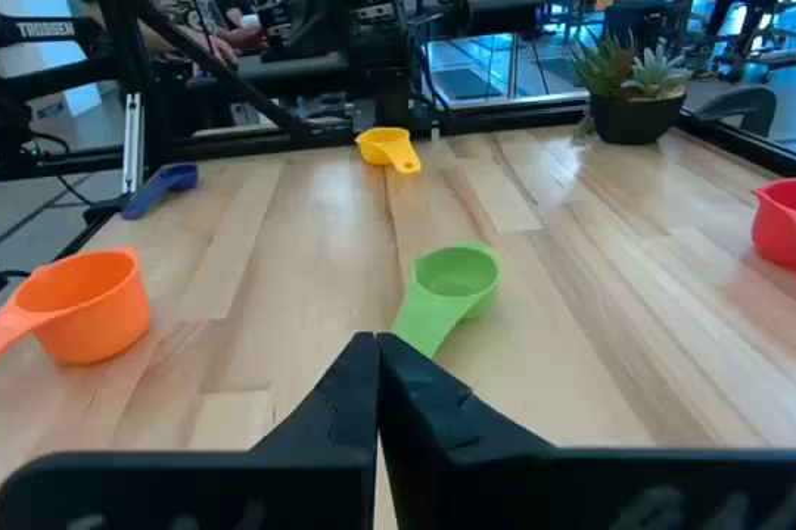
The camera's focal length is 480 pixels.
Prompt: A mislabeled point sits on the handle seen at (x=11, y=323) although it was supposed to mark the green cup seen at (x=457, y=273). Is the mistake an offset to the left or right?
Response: left

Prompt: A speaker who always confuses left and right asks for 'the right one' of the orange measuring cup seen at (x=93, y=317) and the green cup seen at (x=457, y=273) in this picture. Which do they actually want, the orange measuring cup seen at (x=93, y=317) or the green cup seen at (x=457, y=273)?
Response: the orange measuring cup

